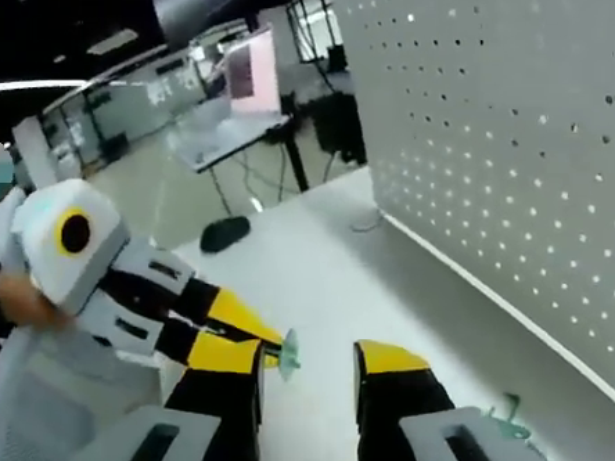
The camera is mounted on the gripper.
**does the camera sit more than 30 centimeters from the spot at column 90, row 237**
no

